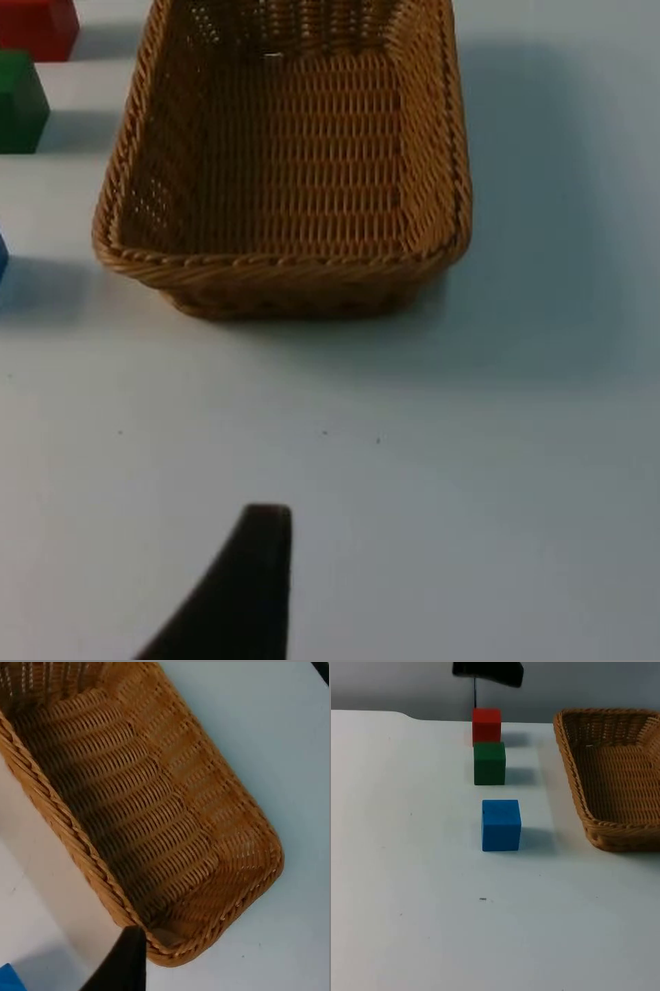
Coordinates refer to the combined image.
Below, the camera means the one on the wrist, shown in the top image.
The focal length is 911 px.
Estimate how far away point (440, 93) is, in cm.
54.7
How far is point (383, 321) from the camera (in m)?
0.516
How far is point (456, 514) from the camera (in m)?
0.434
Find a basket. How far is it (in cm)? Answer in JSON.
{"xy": [291, 137], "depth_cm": 62.0}
